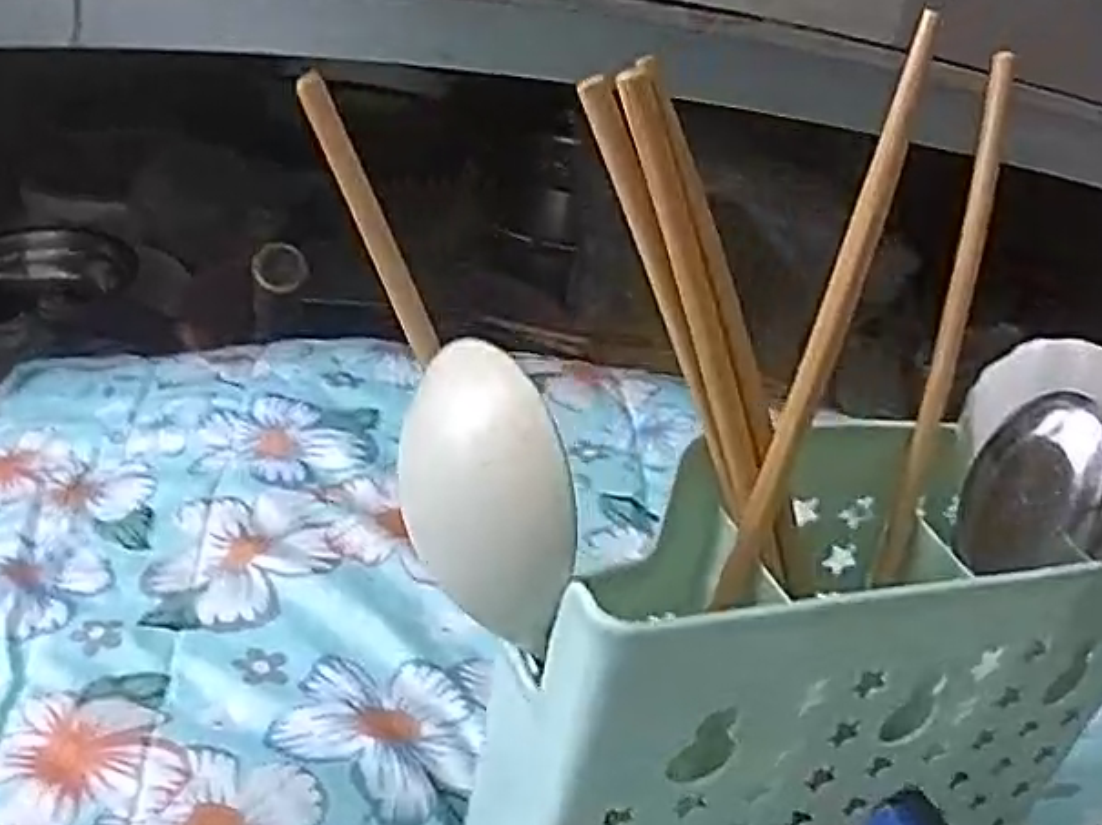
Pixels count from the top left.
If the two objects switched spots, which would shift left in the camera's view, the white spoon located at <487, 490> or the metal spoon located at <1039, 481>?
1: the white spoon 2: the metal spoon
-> 2: the metal spoon
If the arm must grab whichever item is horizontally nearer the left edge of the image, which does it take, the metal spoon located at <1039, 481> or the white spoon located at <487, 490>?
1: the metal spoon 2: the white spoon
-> 2: the white spoon
